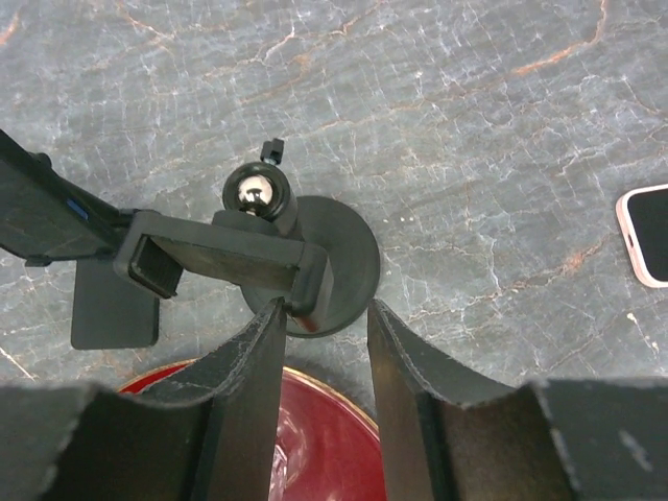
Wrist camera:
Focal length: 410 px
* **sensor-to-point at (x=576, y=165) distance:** 32.8 cm.
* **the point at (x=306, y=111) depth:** 35.7 cm.
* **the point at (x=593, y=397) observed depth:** 3.4 cm.
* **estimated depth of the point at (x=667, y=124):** 32.8 cm.
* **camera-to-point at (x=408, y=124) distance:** 34.6 cm.
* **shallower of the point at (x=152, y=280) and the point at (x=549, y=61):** The point at (x=152, y=280).
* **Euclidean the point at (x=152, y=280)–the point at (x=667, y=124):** 39.9 cm.
